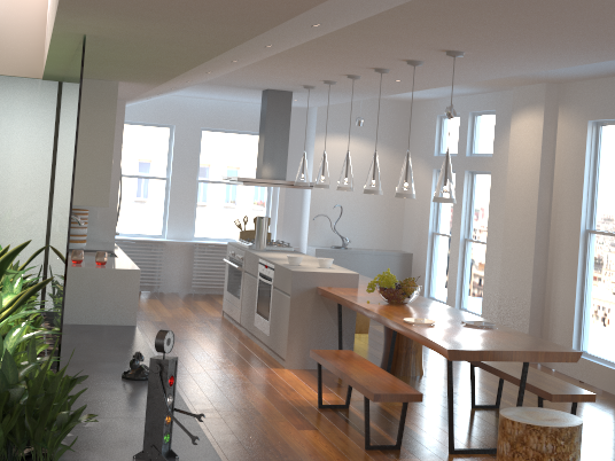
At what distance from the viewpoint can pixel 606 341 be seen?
28.9ft

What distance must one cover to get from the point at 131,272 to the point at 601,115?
428 cm

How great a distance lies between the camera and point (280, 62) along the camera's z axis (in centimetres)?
803

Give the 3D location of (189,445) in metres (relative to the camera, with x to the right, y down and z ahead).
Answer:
(-0.54, 0.99, 4.81)

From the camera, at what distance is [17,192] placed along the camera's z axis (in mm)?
8476

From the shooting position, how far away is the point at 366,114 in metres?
13.3

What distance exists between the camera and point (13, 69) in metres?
8.30

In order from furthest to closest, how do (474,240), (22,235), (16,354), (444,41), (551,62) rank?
(474,240) > (22,235) > (551,62) > (444,41) > (16,354)

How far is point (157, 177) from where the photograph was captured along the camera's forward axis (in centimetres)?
1330

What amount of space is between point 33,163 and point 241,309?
9.64ft

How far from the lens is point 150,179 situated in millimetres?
13253

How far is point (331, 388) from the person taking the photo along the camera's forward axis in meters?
8.07

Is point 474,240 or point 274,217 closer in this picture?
point 474,240

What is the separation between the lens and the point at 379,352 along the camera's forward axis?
387 inches

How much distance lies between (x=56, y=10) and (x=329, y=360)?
11.6 feet

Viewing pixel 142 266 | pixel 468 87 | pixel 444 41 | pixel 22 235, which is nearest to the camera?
pixel 444 41

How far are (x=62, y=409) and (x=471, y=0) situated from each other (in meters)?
2.63

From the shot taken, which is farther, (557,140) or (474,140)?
(474,140)

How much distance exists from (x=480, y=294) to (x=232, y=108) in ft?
13.9

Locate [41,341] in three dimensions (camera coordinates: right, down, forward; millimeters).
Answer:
(-1379, 570, 5447)

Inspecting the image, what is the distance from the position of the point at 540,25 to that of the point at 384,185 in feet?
27.0

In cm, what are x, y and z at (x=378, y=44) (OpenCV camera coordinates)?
(45, -120, 646)

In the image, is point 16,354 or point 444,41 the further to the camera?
point 444,41
